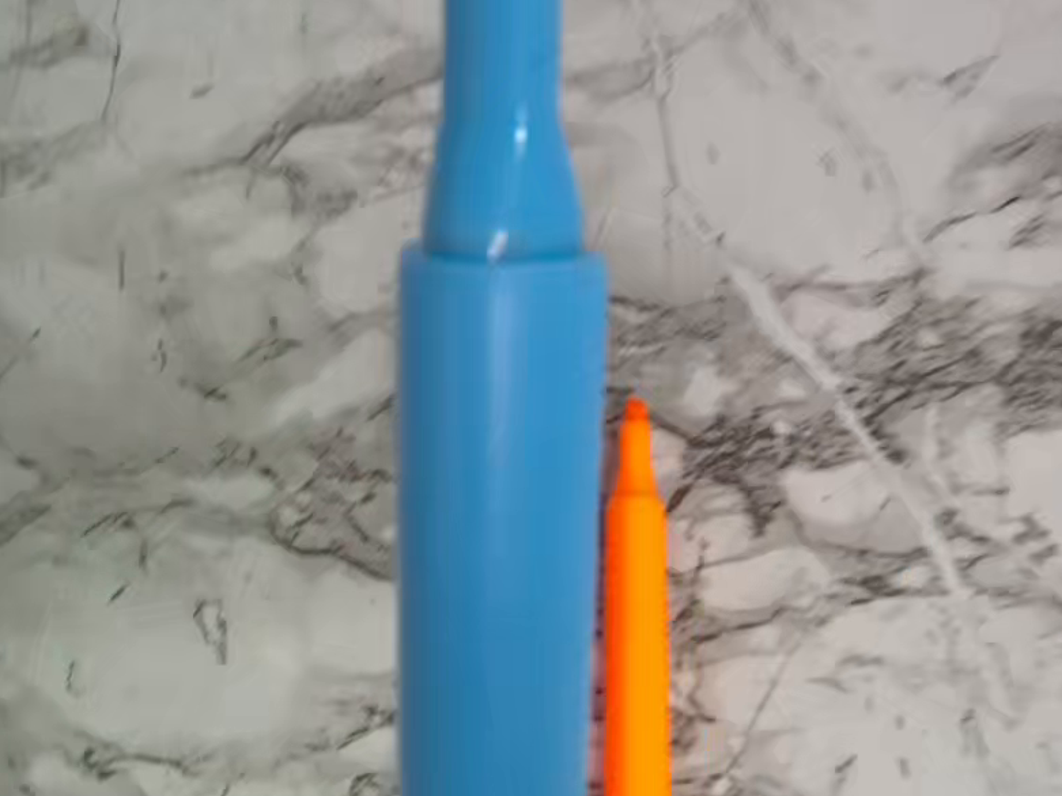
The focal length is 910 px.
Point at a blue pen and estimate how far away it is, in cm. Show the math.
Position in the image: (502, 279)
Endpoints: (398, 474), (597, 479)
Span in pixels = sqrt((597 - 398)^2 + (479 - 474)^2) = 199 px
Real span: about 1.3 cm
Distance = focal length * real span / span in pixels = 910 * 1.3 / 199 = 5.9 cm
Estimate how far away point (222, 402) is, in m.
0.261
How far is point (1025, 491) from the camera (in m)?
0.241
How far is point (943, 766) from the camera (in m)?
0.222
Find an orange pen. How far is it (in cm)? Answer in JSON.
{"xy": [638, 527], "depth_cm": 23.1}
